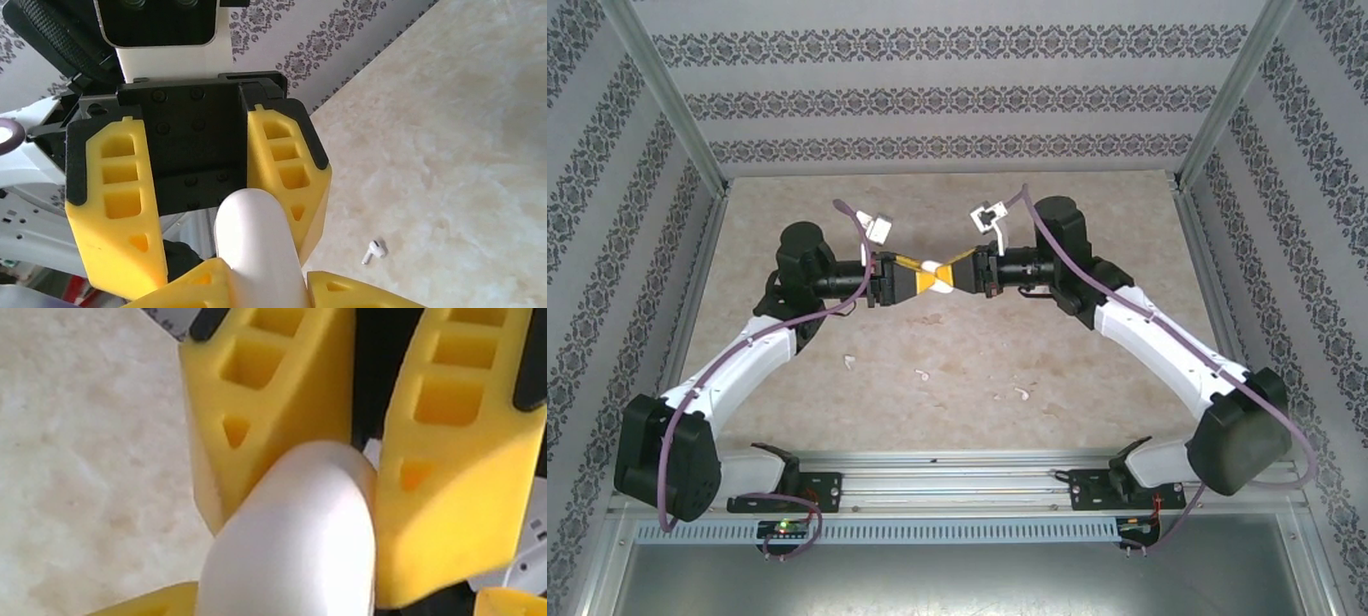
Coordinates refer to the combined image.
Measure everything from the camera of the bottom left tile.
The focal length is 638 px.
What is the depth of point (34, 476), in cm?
45.1
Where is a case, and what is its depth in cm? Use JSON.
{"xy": [291, 592], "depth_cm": 7.2}
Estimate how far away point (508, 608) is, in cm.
8.2
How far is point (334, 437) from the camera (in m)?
0.13
